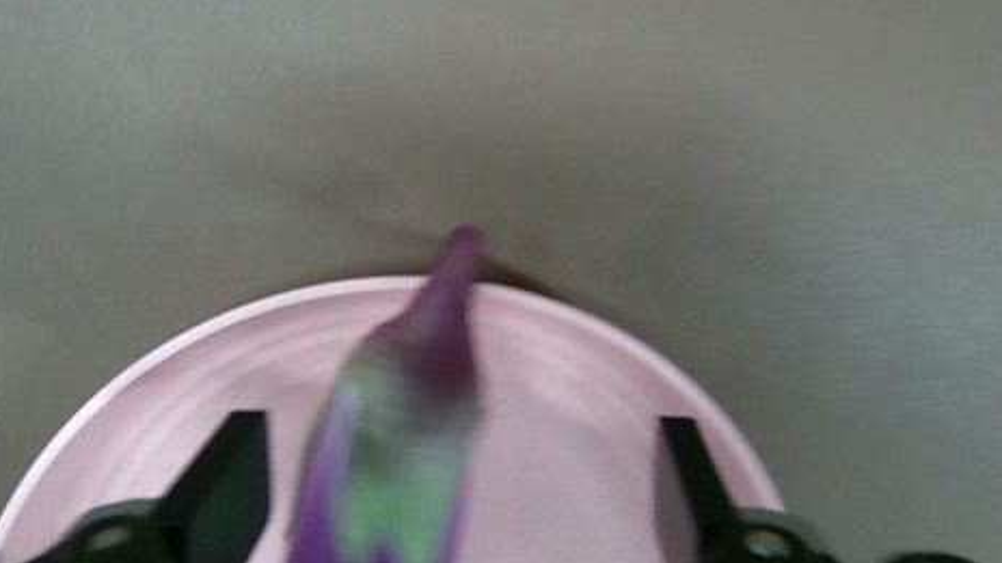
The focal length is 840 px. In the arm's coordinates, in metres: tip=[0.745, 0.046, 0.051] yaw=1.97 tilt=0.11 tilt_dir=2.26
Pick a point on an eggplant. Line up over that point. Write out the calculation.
Eggplant: at (389, 488)
Where the gripper would land: (460, 469)
Gap right in the image ≈ -0.013 m
Gap up in the image ≈ -0.001 m
Image right, in the arm's axes = (cos(yaw), sin(yaw)) = (cos(1.97), sin(1.97)) = (-0.389, 0.921)
Image up, in the arm's axes = (-sin(yaw), cos(yaw)) = (-0.921, -0.389)
Move = gap right · image right + gap up · image up = -0.013 · (-0.389, 0.921) + (-0.001) · (-0.921, -0.389) = (0.006, -0.012) m
New position = tip + move = (0.745, 0.046) + (0.006, -0.012) = (0.751, 0.034) m
Distance to move = √(0.006² + (-0.012)²) = 0.013 m
Lined up already (within 0.02 m)? 0.013 < 0.02, so yes
